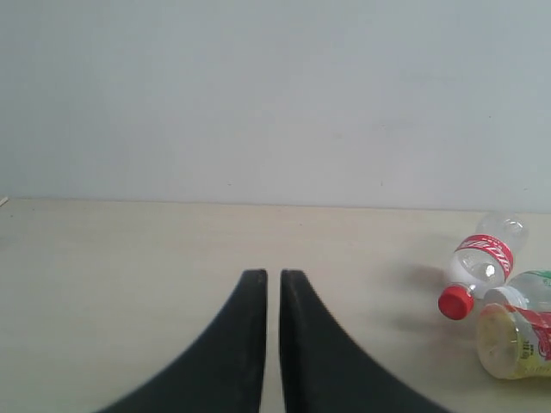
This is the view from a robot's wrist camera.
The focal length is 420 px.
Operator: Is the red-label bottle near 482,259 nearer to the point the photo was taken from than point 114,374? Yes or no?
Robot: no
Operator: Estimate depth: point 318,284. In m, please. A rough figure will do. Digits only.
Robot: 0.51
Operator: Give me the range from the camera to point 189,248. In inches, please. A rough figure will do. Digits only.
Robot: 23
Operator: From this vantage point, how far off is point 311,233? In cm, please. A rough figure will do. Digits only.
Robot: 63
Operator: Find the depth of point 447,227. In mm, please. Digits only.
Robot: 666
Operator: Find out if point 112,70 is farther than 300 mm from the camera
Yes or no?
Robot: yes
